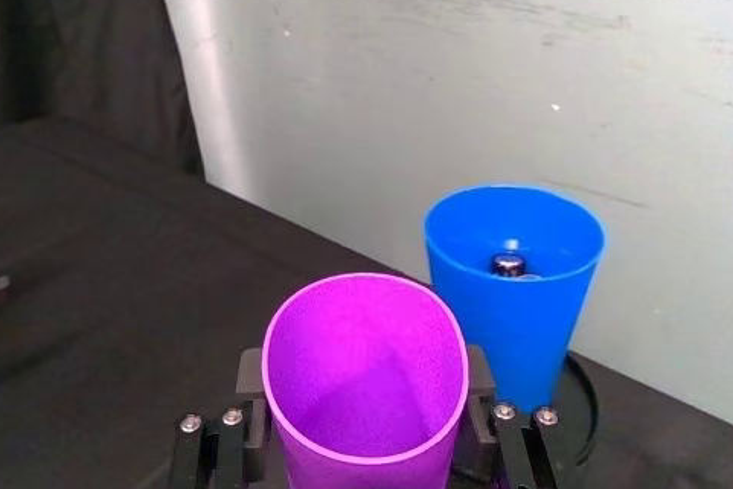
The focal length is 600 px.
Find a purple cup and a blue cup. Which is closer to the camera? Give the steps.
Purple cup: pixel (366, 363), depth ≈ 17.2 cm
Blue cup: pixel (521, 319), depth ≈ 19.9 cm
Comparison: 17.2 < 19.9
Closer to the camera: purple cup
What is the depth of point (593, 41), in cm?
59.7
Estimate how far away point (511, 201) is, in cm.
24.2
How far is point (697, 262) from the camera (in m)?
0.61
